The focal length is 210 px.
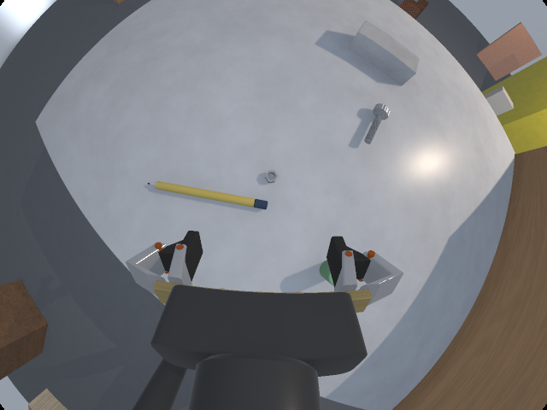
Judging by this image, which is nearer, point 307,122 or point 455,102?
point 307,122

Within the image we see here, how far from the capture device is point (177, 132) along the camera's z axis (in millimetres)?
233

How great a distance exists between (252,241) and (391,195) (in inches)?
7.60

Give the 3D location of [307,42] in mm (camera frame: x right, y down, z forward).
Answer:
(53, -257, 260)

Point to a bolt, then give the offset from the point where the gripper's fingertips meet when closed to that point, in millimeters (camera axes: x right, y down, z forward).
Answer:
[379, 114], offset (152, -152, 112)

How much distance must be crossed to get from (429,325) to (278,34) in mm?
551

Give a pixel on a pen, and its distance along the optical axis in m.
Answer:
(210,195), 0.224 m

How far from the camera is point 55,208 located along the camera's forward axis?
730 mm

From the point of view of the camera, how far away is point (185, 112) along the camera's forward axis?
23.6cm

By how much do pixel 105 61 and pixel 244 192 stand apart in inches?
14.19

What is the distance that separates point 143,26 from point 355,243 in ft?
1.678

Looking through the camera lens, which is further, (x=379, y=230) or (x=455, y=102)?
(x=455, y=102)

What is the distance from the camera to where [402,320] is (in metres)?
0.250

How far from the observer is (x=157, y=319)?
2.526ft

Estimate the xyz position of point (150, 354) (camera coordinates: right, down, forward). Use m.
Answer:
(-0.622, 0.761, 0.748)

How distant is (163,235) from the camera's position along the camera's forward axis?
8.87 inches

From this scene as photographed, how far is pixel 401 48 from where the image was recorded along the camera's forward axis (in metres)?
0.230

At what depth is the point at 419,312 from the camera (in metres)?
0.253

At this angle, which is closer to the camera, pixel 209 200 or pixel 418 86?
pixel 209 200

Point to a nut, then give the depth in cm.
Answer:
[275,175], 23.5 cm
